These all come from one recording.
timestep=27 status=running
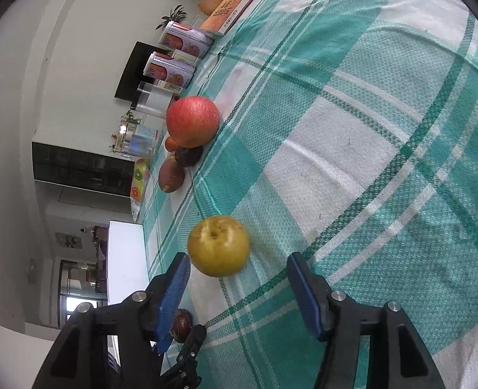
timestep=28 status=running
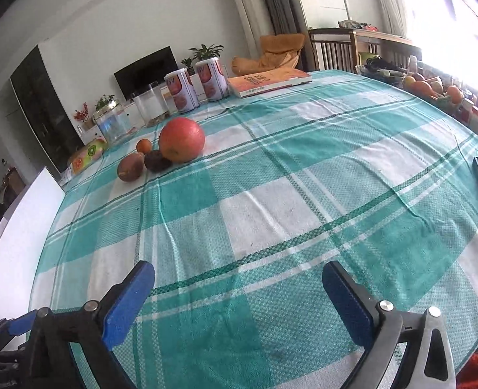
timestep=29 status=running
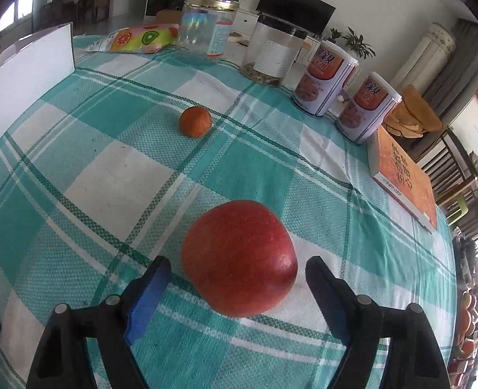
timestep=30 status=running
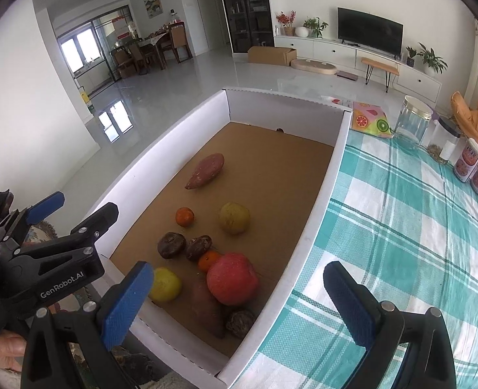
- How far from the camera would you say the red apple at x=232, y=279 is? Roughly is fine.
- around 216 mm
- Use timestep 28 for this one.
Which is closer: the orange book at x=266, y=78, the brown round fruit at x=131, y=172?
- the brown round fruit
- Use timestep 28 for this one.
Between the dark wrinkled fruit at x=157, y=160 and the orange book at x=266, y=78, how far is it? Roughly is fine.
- around 379 mm
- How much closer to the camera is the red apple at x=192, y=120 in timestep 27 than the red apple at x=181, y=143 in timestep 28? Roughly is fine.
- 44 mm
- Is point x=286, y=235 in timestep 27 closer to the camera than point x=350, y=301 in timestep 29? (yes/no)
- no
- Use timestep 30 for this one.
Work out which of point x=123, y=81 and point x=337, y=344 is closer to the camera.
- point x=337, y=344
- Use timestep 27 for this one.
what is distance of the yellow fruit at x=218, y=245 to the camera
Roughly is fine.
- around 138 mm
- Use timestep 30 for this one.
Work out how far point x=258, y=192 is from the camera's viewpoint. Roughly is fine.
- around 352 mm
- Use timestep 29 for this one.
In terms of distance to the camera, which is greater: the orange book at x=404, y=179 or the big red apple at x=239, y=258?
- the orange book
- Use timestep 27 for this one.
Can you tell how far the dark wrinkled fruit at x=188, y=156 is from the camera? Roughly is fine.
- around 269 mm
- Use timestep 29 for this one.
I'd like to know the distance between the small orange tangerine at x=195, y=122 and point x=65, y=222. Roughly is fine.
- around 146 mm
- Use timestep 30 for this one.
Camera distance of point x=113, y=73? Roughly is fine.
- around 3441 mm
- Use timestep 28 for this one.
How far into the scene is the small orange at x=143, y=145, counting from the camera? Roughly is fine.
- around 359 mm
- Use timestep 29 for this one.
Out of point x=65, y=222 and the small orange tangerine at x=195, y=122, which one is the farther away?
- the small orange tangerine at x=195, y=122
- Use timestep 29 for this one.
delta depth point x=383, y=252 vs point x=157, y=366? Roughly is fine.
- around 101 mm
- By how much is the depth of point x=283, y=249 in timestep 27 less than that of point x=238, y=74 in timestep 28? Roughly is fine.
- 1603 mm
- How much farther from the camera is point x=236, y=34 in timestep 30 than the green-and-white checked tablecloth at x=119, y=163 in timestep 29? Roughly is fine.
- 2326 mm
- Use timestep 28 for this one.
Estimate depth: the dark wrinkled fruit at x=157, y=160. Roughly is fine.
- around 287 mm
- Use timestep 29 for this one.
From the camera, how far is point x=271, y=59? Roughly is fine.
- around 264 mm
